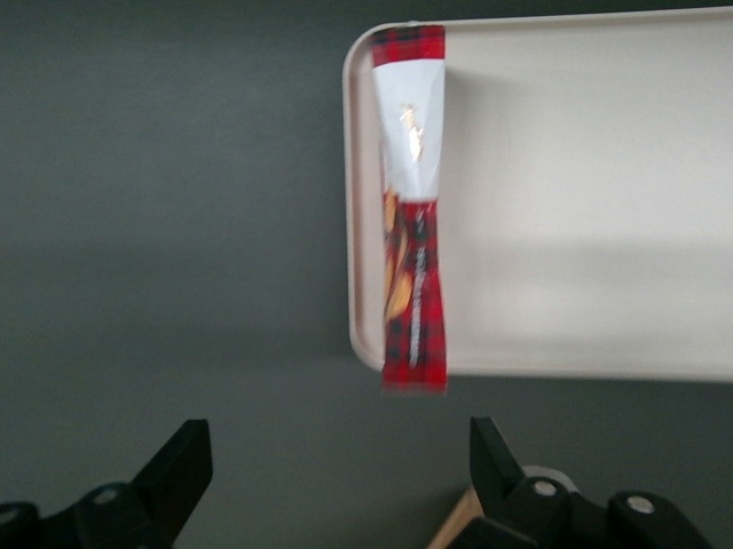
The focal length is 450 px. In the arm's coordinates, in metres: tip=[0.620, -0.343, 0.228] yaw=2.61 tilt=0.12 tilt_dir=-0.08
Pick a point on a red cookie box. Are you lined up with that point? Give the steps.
Red cookie box: pixel (412, 228)
Spot straight below the gripper: (380, 289)
Error right in the picture ≈ 0.027 m
Error up in the picture ≈ 0.060 m
Picture right, in the arm's axes = (cos(yaw), sin(yaw)) = (cos(2.61), sin(2.61)) = (-0.862, 0.507)
Picture up, in the arm's axes = (-sin(yaw), cos(yaw)) = (-0.507, -0.862)
Move = error right × picture right + error up × picture up = 0.027 × (-0.862, 0.507) + 0.060 × (-0.507, -0.862) = (-0.054, -0.038) m
Target = tip + move = (0.620, -0.343) + (-0.054, -0.038) = (0.566, -0.381) m
Distance to move = √((-0.054)² + (-0.038)²) = 0.066 m
Lined up (within 0.02 m)? 0.066 ≥ 0.02, so no
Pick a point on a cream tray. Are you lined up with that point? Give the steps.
Cream tray: pixel (573, 228)
Spot straight below the gripper: (380, 289)
Error right in the picture ≈ 0.149 m
Error up in the picture ≈ 0.050 m
Picture right, in the arm's axes = (cos(yaw), sin(yaw)) = (cos(2.61), sin(2.61)) = (-0.862, 0.507)
Picture up, in the arm's axes = (-sin(yaw), cos(yaw)) = (-0.507, -0.862)
Move = error right × picture right + error up × picture up = 0.149 × (-0.862, 0.507) + 0.050 × (-0.507, -0.862) = (-0.154, 0.032) m
Target = tip + move = (0.620, -0.343) + (-0.154, 0.032) = (0.466, -0.311) m
Distance to move = √((-0.154)² + 0.032²) = 0.157 m
Lined up (within 0.02 m)? 0.157 ≥ 0.02, so no
